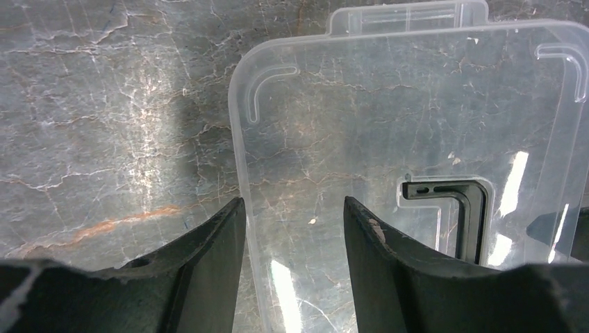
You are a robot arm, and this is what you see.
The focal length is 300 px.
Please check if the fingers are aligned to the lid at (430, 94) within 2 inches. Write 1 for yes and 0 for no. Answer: 0
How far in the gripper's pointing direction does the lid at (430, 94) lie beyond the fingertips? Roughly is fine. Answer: ~7 centimetres
